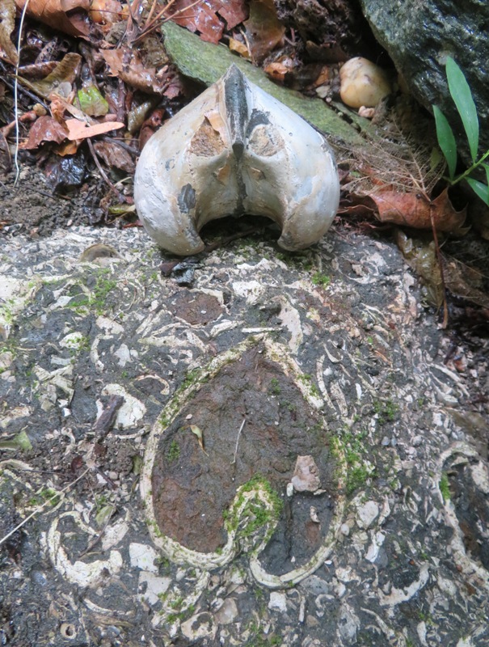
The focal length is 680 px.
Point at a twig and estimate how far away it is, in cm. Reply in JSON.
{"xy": [440, 267], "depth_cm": 34.2}
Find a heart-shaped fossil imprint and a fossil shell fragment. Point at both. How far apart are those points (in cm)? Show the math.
Heart-shaped fossil imprint: at (246, 471), depth ≈ 27.7 cm
Fossil shell fragment: at (236, 169), depth ≈ 29.6 cm
Difference across the image ≈ 12.8 cm
Depth difference = 29.6 − 27.7 = 1.9 cm
Total distance = √(difference across the image² + depth difference²) = √(12.8² + 1.9²) = 12.9 cm
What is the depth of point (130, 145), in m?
0.385
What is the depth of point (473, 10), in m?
0.284
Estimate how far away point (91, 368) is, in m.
0.291
